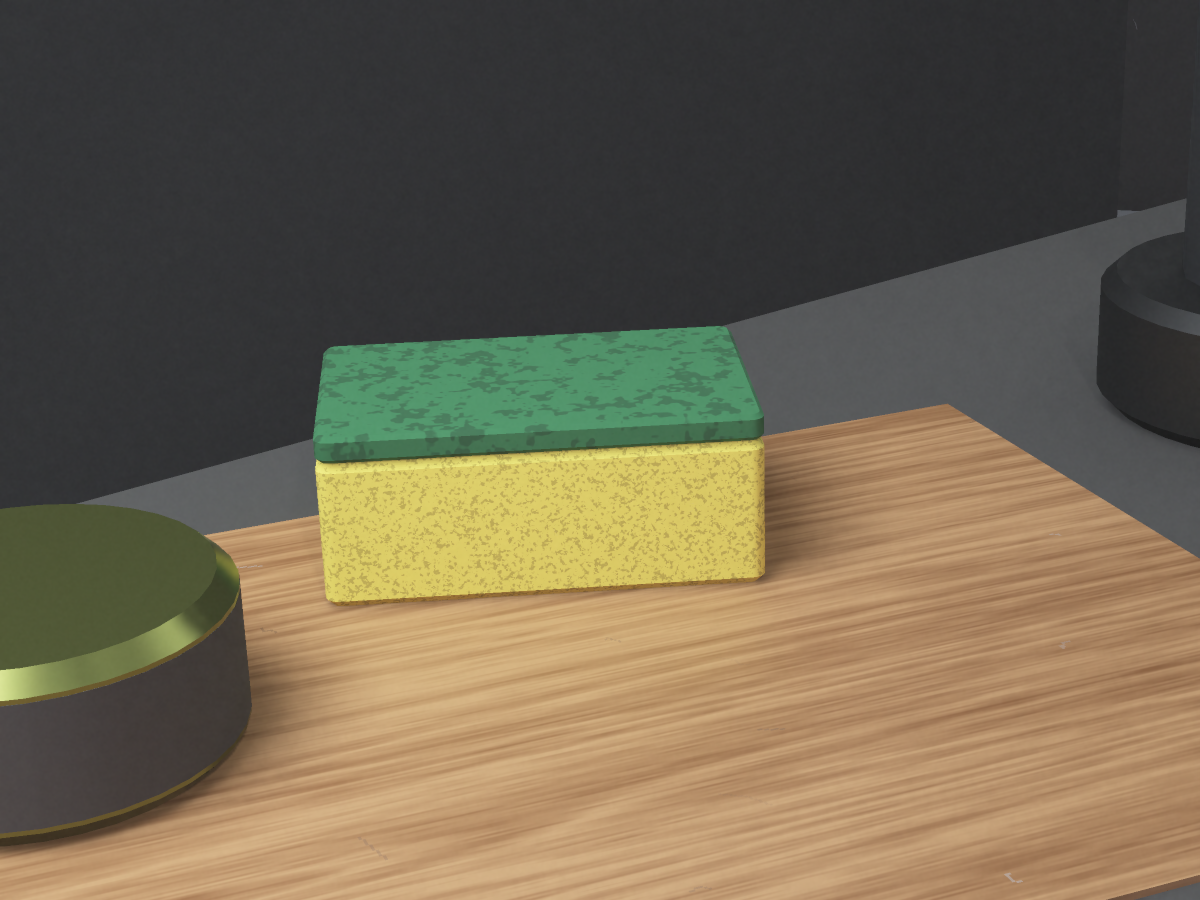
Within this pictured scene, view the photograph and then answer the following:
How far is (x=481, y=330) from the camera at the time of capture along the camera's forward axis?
101.6 cm

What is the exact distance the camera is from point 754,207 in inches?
43.06

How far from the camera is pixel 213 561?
1.455 feet

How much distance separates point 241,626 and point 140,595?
0.87 inches

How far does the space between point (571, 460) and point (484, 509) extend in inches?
0.86

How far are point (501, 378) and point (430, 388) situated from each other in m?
0.017

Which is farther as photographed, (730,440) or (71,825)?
(730,440)

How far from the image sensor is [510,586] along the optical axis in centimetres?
50.4

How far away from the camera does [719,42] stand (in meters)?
1.053

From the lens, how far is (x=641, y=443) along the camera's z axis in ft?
1.623

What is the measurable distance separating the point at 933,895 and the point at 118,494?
26.4cm

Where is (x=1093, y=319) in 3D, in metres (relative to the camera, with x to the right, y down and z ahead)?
(0.146, -0.039, 0.679)

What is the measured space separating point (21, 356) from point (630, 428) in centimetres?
45.6

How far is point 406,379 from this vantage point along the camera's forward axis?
1.716 ft

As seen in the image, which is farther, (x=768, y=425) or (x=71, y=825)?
(x=768, y=425)

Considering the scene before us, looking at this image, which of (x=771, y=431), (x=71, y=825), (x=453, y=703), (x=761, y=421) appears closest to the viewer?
(x=71, y=825)

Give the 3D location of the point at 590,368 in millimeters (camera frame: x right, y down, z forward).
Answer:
(-2, -19, 526)

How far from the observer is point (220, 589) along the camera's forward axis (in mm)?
435

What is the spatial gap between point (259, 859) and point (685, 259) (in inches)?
27.38

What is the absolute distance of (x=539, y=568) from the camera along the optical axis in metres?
0.503

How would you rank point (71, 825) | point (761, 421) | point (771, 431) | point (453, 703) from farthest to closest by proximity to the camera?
point (771, 431)
point (761, 421)
point (453, 703)
point (71, 825)

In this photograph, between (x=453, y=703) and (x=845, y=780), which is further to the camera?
(x=453, y=703)

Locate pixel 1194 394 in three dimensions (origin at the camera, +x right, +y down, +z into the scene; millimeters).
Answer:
(148, -14, 573)
